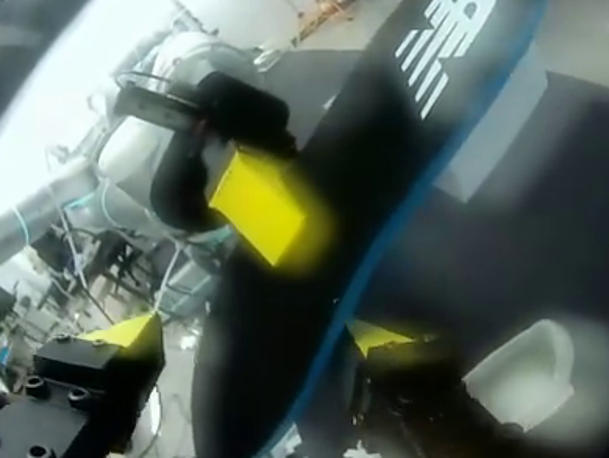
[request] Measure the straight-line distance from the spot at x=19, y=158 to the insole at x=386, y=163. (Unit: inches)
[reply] roughly 198.9 in
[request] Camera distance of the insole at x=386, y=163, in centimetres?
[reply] roughly 8.2 cm
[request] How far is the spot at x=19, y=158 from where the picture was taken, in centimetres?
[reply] roughly 319.2 cm
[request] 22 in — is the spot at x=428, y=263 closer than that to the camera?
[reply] yes
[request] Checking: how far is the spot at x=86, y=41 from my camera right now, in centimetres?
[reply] roughly 300.8 cm
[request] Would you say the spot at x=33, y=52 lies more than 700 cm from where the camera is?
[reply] no
